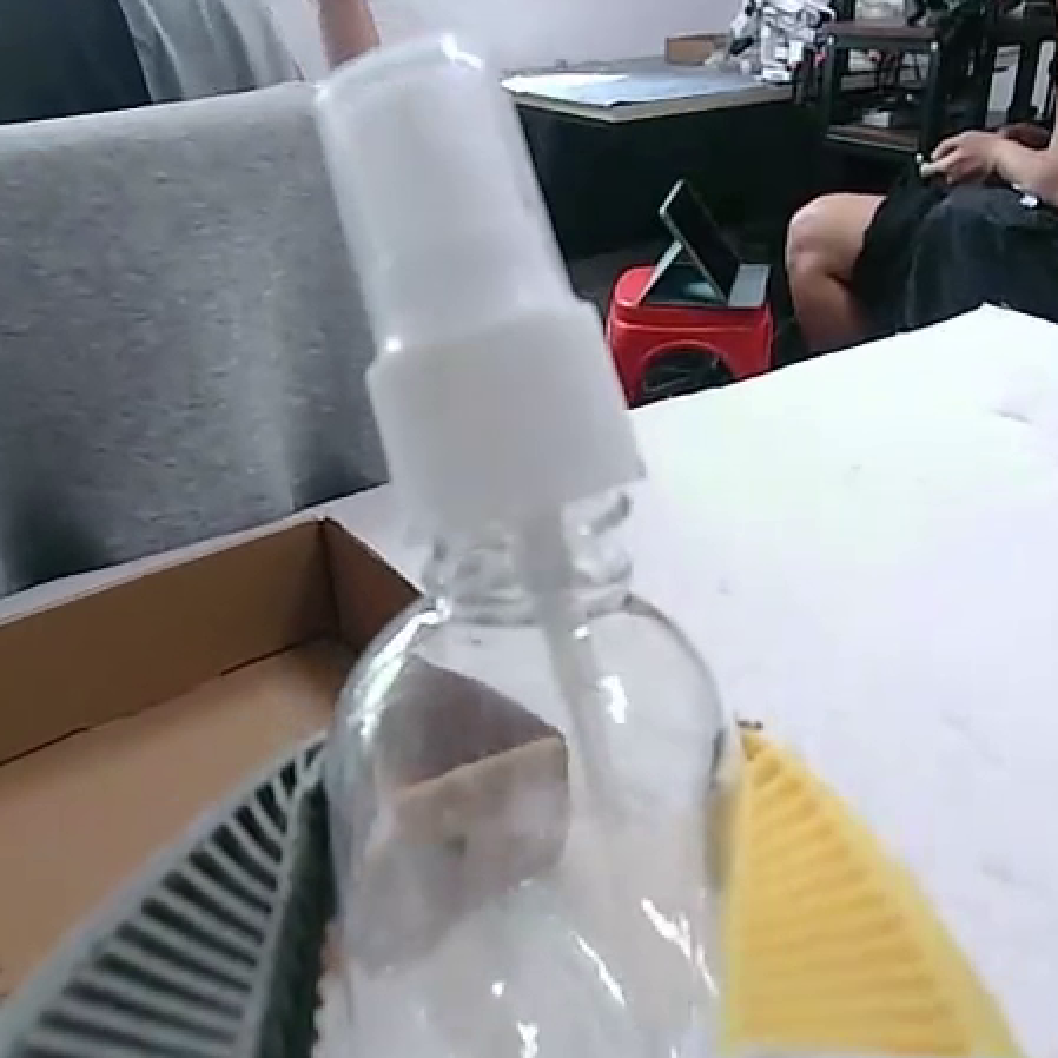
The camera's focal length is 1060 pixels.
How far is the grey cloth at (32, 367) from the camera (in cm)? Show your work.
Real size ≈ 19.4 cm
Opposite edges: (5, 128), (56, 575)
Size in the image = √((56 - 5)² + (575 - 128)²) = 450 px
Distance from the camera = focal length · real size / size in the image = 1060 · 19.4 / 450 = 45.7 cm
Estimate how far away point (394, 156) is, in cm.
9.6
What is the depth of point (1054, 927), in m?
0.29
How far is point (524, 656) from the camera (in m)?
0.10
